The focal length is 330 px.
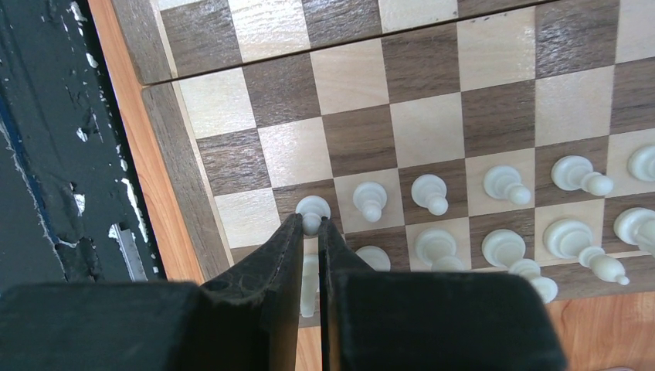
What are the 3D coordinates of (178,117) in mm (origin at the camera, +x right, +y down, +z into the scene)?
(-69, -31, 156)

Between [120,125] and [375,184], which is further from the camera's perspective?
[120,125]

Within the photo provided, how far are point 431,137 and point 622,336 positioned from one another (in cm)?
18.6

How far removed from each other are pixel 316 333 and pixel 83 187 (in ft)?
0.570

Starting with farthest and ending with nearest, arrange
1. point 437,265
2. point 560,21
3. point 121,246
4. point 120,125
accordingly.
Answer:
point 121,246, point 120,125, point 437,265, point 560,21

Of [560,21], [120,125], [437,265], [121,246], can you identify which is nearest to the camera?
[560,21]

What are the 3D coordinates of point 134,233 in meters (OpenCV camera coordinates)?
(-0.121, 0.032, 0.209)

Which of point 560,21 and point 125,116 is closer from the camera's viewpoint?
point 560,21

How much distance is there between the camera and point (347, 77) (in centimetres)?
14.4

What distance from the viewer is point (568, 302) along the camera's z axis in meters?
0.198

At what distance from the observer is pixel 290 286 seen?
108mm

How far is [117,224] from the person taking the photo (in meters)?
0.207

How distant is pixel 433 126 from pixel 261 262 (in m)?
0.099

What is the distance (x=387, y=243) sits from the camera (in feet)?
0.551

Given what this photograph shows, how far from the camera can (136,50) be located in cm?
14.8

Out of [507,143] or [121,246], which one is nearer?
[507,143]

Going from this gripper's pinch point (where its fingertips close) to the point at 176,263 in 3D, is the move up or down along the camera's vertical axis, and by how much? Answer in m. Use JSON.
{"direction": "down", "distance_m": 0.034}

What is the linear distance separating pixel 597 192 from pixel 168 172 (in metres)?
0.189

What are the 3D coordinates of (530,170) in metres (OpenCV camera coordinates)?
(0.094, -0.006, 0.151)

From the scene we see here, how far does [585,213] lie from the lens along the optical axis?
0.155 metres

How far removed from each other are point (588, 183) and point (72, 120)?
0.259m

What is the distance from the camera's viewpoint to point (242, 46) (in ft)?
0.472

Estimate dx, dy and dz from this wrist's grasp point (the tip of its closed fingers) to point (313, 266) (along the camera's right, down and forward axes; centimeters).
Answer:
(0.0, 2.4, 2.1)

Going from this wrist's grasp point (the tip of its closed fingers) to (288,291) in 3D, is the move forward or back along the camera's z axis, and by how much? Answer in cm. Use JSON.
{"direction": "back", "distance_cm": 4.7}

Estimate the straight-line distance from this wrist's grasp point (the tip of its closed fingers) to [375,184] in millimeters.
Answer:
35

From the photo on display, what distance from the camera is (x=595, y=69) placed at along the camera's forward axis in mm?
136
